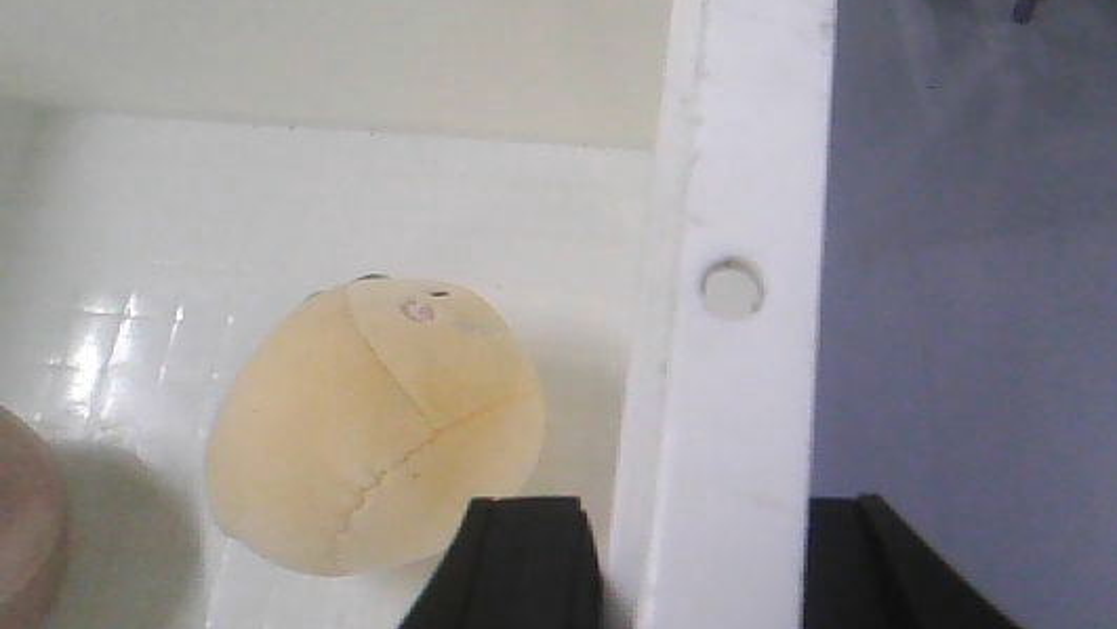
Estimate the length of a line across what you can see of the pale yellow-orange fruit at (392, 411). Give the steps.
Actual size ≈ 9.1 cm
Opposite edges: (230, 536), (505, 324)
Size in pixels = √((505 - 230)² + (536 - 324)²) = 347 px
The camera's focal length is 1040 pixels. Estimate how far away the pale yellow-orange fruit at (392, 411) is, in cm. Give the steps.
Depth = focal length × actual size / size in pixels = 1040 × 9.1 / 347 = 27.3 cm
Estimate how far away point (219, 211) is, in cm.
33.7
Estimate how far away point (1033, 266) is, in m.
1.301
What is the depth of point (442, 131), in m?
0.329
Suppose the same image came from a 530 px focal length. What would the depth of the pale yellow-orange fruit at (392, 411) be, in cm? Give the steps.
Depth = focal length × actual size / size in pixels = 530 × 9.1 / 347 = 13.9 cm
